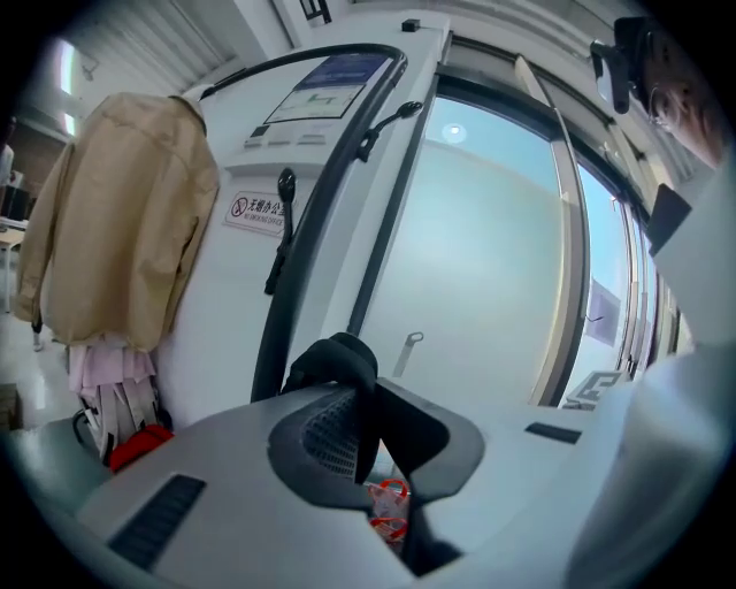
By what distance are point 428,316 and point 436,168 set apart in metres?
0.686

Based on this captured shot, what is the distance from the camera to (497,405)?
591mm

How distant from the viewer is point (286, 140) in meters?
0.360

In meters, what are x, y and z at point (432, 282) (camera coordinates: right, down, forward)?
(0.254, -0.045, 0.654)

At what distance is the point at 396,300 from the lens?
0.664 metres

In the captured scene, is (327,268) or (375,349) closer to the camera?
(327,268)

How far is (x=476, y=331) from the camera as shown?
2.052ft

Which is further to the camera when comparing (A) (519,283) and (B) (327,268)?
(A) (519,283)

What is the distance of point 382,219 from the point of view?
577 mm

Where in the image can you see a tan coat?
[116,219]

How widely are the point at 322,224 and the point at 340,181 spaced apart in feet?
0.145

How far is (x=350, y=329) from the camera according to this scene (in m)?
0.582

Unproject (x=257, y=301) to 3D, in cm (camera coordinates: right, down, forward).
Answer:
(-26.9, 1.9, 38.1)

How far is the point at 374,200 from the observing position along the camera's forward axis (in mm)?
413

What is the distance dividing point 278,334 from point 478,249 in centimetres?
77.4

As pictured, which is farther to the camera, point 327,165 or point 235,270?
point 235,270

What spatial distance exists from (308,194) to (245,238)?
211 millimetres

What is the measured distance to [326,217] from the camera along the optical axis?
0.133 m
